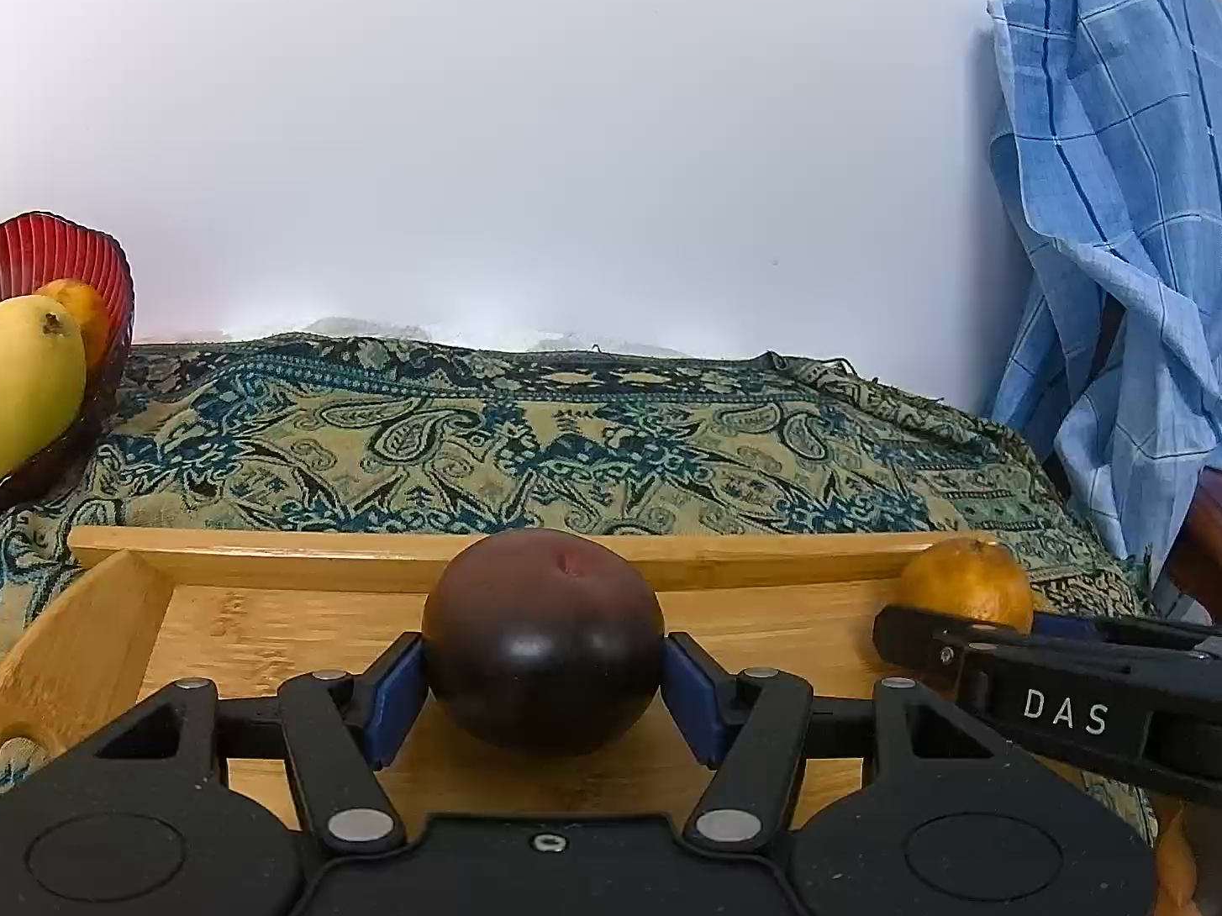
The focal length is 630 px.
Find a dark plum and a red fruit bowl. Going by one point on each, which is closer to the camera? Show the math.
Dark plum: pixel (544, 644), depth ≈ 12.8 cm
Red fruit bowl: pixel (48, 257), depth ≈ 27.3 cm
Comparison: 12.8 < 27.3
Closer to the camera: dark plum
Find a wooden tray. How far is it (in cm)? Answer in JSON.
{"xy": [283, 627], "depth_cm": 18.4}
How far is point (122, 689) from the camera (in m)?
0.151
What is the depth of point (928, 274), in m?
0.494
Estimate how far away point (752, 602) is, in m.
0.216
